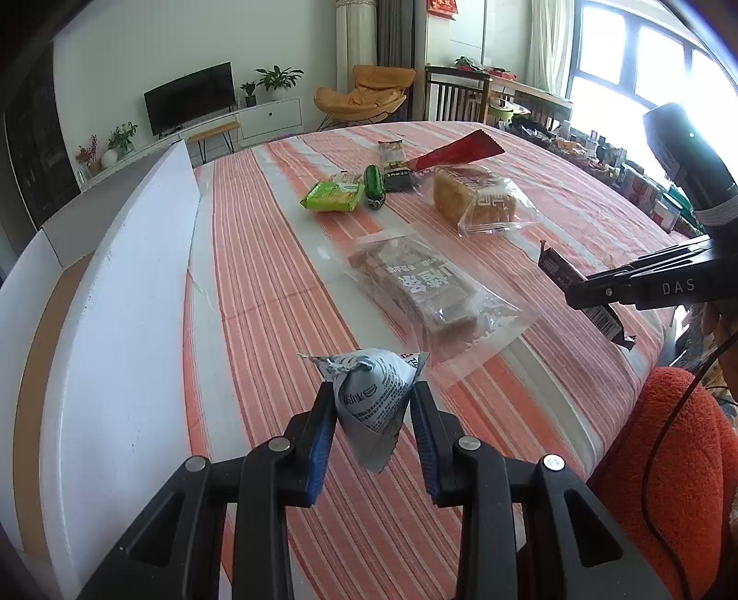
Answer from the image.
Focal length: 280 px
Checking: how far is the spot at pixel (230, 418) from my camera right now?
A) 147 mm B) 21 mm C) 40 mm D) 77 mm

A

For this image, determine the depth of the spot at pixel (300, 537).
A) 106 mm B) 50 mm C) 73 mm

A

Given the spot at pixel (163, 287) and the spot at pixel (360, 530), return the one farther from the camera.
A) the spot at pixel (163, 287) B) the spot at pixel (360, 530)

A

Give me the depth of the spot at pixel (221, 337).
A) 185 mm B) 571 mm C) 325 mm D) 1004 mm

A

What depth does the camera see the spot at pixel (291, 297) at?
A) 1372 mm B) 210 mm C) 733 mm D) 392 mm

B

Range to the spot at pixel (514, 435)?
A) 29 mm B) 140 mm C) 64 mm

B

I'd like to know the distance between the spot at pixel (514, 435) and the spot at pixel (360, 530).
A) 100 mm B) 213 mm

A

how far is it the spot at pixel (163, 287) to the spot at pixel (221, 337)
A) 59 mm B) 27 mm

A

